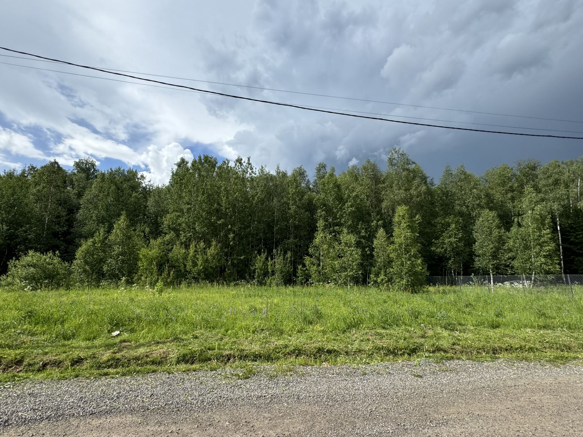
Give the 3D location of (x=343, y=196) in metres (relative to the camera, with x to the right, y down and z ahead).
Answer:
(6.11, -2.52, 34.89)

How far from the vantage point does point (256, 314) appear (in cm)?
855

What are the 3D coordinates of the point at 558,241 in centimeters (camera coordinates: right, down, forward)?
(3307, 290, 3689)

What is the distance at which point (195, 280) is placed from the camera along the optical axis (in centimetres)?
2517

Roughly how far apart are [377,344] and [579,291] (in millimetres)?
16993

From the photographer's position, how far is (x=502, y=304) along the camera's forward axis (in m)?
10.6

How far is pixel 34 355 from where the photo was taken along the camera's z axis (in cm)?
522

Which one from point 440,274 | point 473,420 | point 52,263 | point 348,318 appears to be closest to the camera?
point 473,420

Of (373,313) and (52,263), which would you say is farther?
(52,263)

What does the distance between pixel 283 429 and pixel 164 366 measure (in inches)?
109

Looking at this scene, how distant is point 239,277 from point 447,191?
101ft

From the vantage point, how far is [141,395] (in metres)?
4.00

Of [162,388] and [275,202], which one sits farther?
[275,202]

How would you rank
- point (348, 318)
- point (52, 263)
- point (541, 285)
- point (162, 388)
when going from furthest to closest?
point (541, 285), point (52, 263), point (348, 318), point (162, 388)

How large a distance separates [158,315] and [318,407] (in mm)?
5815

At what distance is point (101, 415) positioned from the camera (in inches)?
135

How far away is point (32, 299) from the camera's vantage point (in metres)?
10.1

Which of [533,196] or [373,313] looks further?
[533,196]

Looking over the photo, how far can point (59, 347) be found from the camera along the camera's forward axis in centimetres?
573

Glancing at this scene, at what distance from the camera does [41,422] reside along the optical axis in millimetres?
3282

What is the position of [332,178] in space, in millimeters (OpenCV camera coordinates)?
(4842, -4629, 34845)

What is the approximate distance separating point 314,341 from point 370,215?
31100 millimetres

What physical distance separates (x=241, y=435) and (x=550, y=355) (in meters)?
6.30
